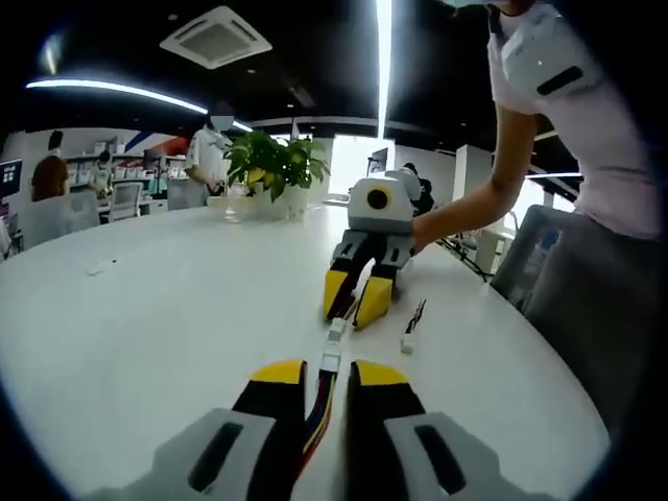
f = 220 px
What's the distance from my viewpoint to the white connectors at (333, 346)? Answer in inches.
5.6 in
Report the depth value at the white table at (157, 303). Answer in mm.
154 mm
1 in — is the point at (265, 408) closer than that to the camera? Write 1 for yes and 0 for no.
0
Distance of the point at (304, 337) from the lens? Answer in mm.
152 mm
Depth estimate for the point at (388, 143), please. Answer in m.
4.768 m
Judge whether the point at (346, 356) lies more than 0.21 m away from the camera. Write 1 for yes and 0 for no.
0
